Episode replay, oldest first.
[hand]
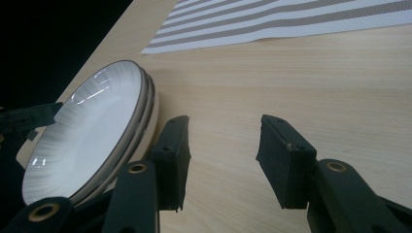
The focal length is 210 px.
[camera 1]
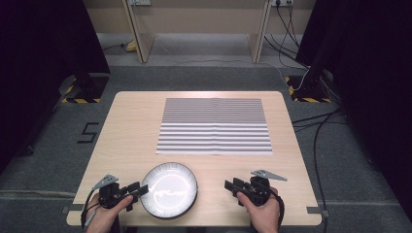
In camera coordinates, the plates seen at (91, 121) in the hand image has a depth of 29 cm.
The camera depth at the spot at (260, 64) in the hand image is 21 cm.
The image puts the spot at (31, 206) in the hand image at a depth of 5 cm.
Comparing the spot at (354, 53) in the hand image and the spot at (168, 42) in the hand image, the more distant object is the spot at (168, 42) in the hand image.
